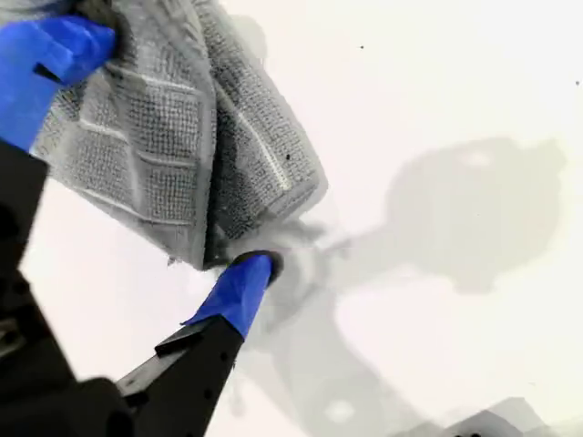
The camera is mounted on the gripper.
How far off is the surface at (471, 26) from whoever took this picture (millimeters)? 124
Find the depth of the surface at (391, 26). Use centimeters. 13.2
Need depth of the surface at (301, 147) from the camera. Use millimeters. 147
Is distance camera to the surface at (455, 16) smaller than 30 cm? yes
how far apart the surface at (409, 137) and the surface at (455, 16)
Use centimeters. 3.8
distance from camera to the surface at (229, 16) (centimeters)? 14.7
